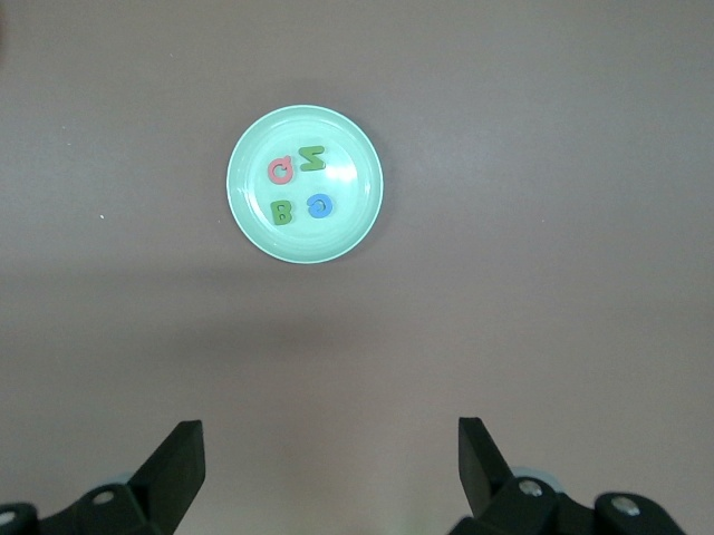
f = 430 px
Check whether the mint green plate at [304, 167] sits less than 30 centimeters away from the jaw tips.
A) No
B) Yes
A
